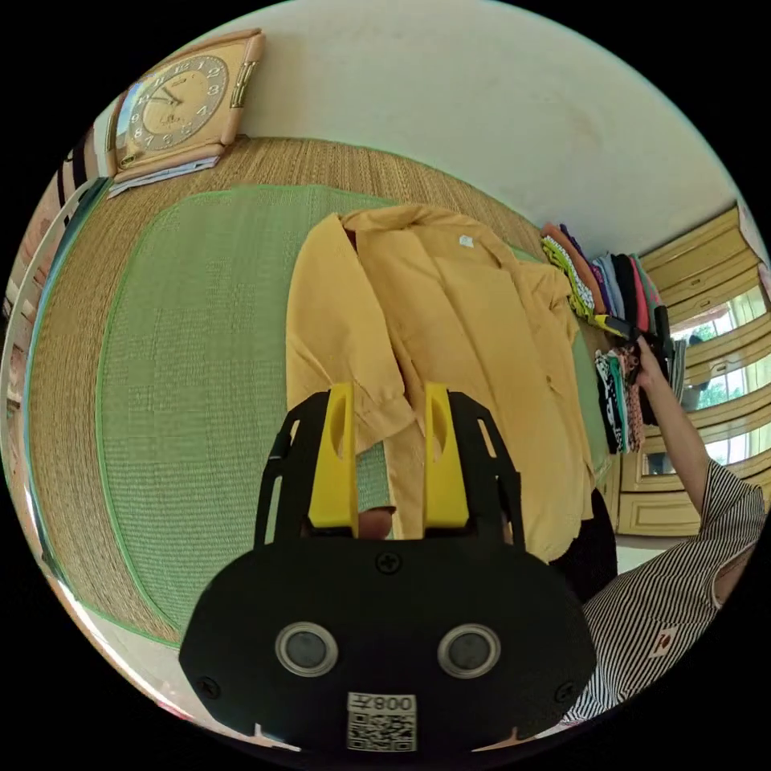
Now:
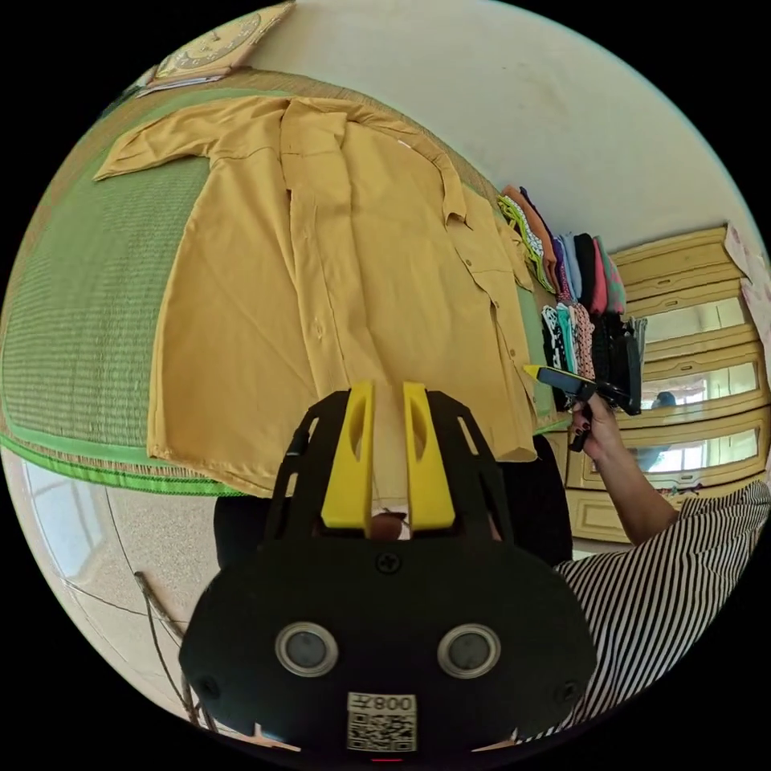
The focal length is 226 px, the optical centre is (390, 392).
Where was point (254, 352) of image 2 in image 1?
hidden
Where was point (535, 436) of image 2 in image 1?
[592, 493]
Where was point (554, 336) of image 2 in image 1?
[607, 387]
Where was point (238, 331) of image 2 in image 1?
hidden
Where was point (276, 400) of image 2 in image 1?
hidden
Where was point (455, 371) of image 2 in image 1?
[543, 491]
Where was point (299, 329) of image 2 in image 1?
hidden
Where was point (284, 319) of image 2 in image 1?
hidden
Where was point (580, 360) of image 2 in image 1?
[629, 407]
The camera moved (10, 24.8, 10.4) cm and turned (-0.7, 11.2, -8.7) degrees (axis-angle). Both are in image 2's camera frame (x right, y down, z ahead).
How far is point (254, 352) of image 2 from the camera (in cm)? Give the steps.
Match in image 1: hidden, so can't triangulate
Depth by eye: about 16.5 cm
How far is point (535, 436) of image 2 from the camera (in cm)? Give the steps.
Match in image 1: (592, 493)
Lens distortion: too large to triangulate
Depth by eye: about 43.7 cm
